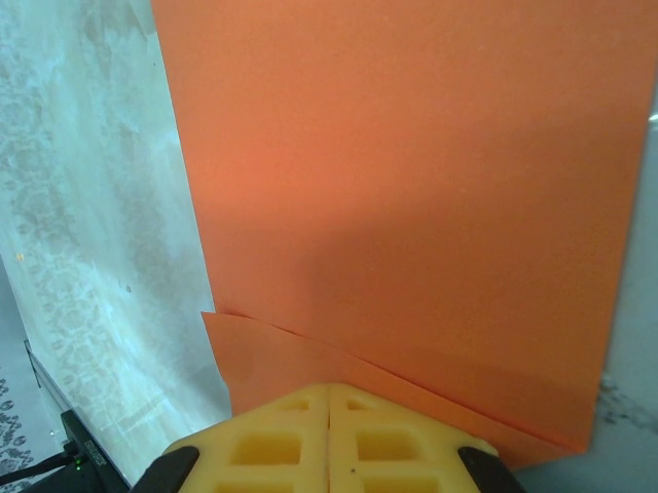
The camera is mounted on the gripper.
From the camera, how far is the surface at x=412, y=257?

6.9 cm

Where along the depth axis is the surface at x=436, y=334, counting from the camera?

6.9 cm

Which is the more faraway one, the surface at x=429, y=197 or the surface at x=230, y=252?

the surface at x=230, y=252

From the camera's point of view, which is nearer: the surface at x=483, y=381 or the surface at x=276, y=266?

the surface at x=483, y=381

